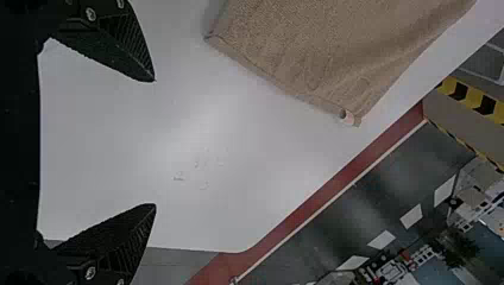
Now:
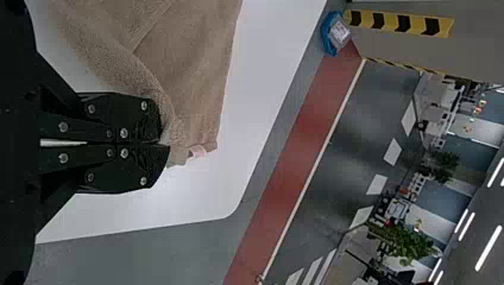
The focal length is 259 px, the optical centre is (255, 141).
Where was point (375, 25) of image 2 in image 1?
[454, 95]
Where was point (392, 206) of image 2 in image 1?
[388, 266]
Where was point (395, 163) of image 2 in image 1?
[409, 227]
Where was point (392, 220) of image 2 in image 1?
[382, 280]
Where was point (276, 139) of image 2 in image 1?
hidden
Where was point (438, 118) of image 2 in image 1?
[475, 202]
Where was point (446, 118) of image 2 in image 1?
[484, 206]
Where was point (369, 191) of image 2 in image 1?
[371, 243]
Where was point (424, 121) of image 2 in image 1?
[459, 200]
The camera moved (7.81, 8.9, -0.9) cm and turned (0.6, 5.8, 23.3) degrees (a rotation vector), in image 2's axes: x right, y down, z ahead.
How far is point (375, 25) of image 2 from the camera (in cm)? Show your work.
Match in image 1: (454, 95)
Lens distortion: small
With the camera's turn undone = (454, 95) rotated by (-0.6, -5.8, -23.3) degrees = (385, 36)
Parallax in y = 36 - 25 = 11 px
Pixels from centre = 36 - 141 = -105 px
Depth = (focal length * move down - pixels from centre * move ahead) / parallax = (259 * 8.9 - (-105) * (-0.9)) / 11 = (2305.1 - 94.5) / 11 = 2210.6 / 11 = 201.0 cm
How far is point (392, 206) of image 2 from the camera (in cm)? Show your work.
Match in image 1: (388, 266)
Lens distortion: small
With the camera's turn undone = (388, 266) rotated by (-0.6, -5.8, -23.3) degrees = (394, 208)
Parallax in x = 394 - 392 = 2 px, too small to triangulate
Depth ~ 832.2 cm
